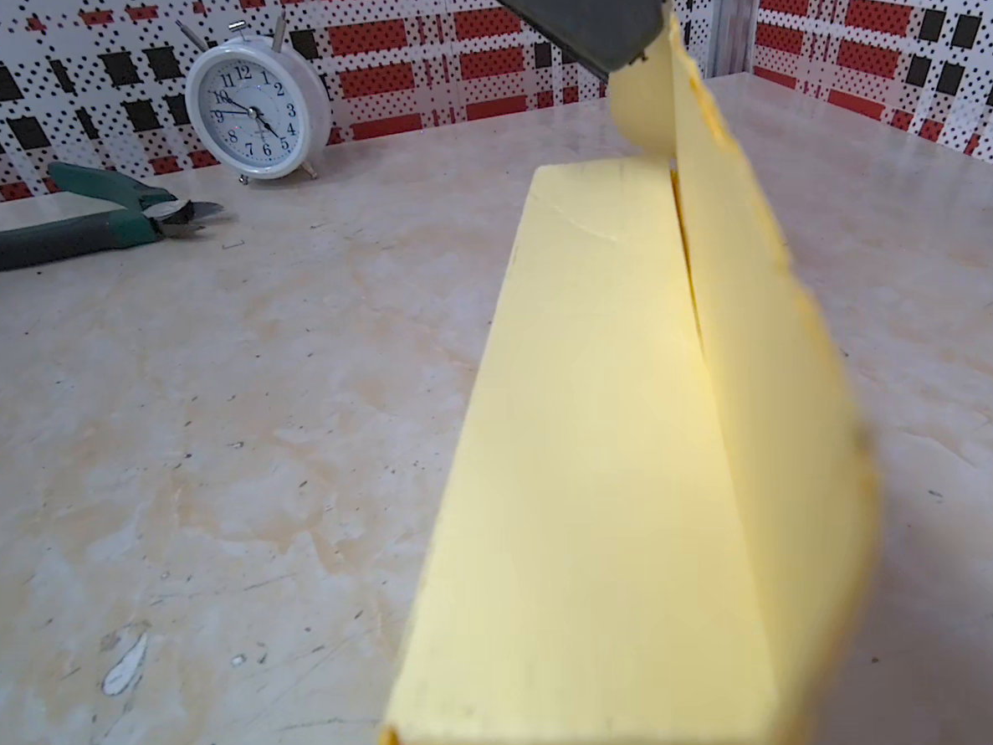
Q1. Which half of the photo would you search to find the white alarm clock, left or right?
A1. left

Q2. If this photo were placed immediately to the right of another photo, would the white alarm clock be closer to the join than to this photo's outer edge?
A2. yes

